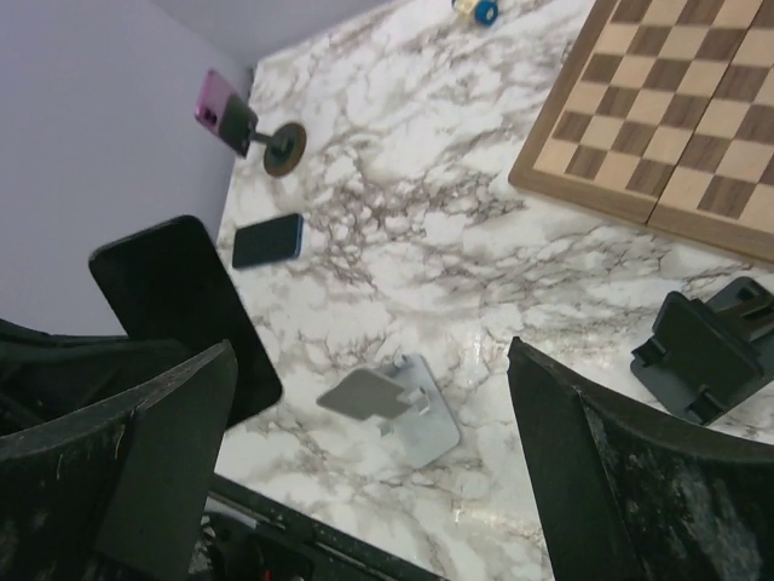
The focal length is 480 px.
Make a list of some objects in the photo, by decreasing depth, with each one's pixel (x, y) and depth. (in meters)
black phone stand: [284, 149]; 0.737 m
pink phone: [219, 108]; 0.643 m
white phone stand: [404, 393]; 0.491 m
wooden chessboard: [659, 115]; 0.408 m
black phone stand: [700, 360]; 0.309 m

